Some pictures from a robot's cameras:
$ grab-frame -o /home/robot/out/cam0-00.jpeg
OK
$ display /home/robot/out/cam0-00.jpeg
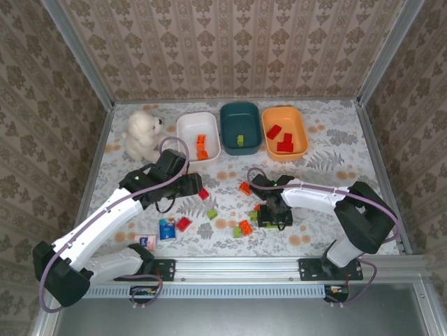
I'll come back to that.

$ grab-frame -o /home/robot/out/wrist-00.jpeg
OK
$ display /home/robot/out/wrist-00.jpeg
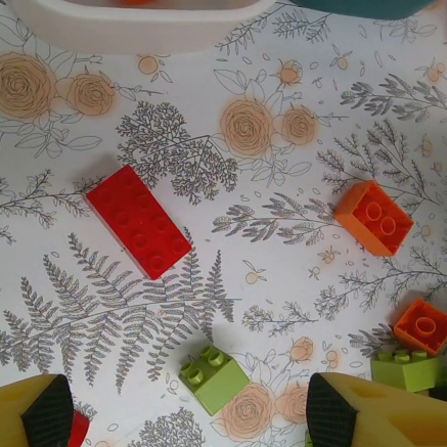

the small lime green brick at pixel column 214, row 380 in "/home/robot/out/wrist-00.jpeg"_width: 31 mm
